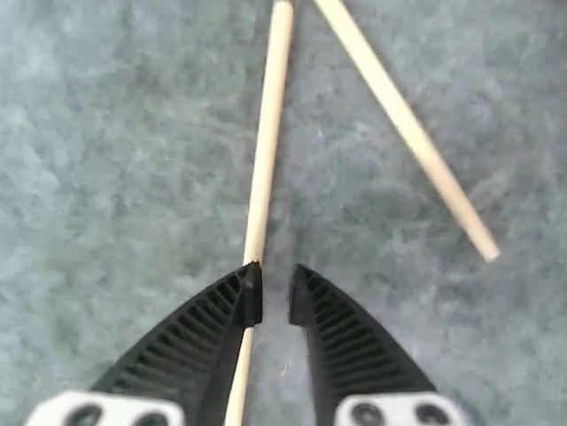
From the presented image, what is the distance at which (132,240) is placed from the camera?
137 millimetres

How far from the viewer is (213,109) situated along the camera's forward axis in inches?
5.04

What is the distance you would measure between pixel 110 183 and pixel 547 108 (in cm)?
14.0

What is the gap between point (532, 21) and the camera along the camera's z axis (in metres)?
0.12

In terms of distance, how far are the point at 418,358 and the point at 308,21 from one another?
0.12 meters

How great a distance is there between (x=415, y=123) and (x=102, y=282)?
117 millimetres

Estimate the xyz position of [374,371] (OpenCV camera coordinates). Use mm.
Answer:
(18, 35, 88)

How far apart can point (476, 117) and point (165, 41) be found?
3.90 inches

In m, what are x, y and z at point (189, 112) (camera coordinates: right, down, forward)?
(-0.033, -0.033, 0.129)

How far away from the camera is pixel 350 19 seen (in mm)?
120

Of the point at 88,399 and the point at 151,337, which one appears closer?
the point at 88,399

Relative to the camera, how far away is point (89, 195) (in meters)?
0.14

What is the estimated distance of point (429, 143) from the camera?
0.405 feet

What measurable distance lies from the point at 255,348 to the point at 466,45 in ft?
0.39

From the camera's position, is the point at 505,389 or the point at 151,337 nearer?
the point at 151,337

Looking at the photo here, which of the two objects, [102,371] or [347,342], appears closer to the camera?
[347,342]

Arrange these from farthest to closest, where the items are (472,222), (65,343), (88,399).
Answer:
1. (65,343)
2. (472,222)
3. (88,399)

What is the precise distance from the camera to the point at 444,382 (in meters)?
0.14

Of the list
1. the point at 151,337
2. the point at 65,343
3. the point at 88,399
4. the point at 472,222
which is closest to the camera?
the point at 88,399

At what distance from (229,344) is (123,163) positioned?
72mm

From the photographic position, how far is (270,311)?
0.14 metres

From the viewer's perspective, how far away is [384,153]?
0.13m

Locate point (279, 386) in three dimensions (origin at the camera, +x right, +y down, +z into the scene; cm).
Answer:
(-0.5, 6.1, 14.2)
